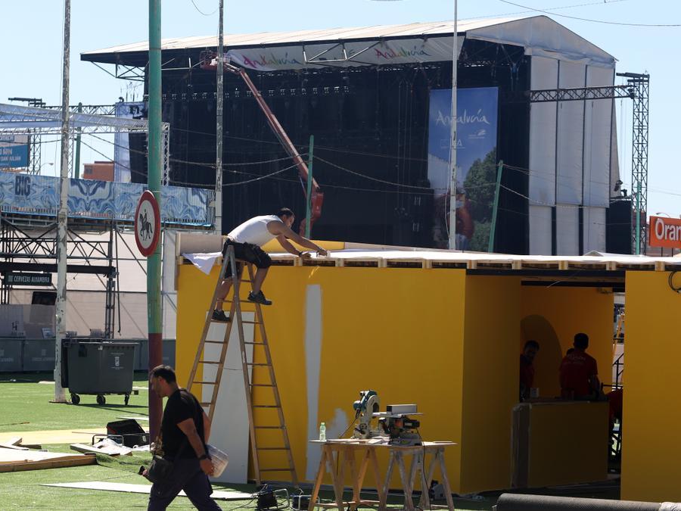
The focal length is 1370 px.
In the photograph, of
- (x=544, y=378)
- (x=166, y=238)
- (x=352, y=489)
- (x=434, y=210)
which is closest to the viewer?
(x=352, y=489)

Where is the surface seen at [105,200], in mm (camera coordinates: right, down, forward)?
(-7600, -1787, 44205)

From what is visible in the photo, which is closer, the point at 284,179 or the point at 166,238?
the point at 166,238

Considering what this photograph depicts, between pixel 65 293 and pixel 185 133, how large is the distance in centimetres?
4600

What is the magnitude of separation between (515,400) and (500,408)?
0.40 meters

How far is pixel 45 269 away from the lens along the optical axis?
148 ft

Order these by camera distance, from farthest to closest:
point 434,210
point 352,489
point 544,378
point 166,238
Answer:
point 434,210 → point 166,238 → point 544,378 → point 352,489

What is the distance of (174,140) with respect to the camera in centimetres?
7520

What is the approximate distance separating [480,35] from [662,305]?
5185cm

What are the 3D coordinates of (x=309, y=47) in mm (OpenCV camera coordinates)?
(-1646, -10904, 71679)

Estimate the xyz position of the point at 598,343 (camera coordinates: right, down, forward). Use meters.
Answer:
(4.14, 1.41, 22.03)

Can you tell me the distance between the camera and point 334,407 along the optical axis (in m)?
16.3

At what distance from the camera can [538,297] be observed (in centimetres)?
2041

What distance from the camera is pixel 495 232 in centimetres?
7055

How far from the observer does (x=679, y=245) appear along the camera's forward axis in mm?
73988

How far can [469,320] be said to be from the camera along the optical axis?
15673 millimetres

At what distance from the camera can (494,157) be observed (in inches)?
2711

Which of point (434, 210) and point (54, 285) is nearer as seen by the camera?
point (54, 285)

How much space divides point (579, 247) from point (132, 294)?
29549 millimetres

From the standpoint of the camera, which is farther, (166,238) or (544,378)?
(166,238)

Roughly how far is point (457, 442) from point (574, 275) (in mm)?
2317

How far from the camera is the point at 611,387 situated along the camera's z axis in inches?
901

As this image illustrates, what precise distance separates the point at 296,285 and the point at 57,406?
1262cm
